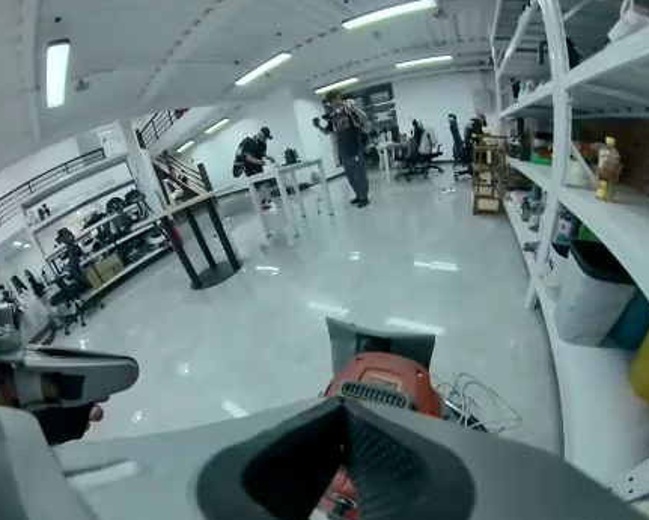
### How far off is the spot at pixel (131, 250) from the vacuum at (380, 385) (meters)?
4.34 meters

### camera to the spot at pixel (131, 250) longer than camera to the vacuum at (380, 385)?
Yep

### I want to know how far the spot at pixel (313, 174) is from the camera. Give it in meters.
6.24 meters

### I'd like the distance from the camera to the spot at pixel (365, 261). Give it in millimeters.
1698 millimeters

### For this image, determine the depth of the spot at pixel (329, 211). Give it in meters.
3.11 meters

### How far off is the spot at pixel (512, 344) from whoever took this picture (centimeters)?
74 centimeters

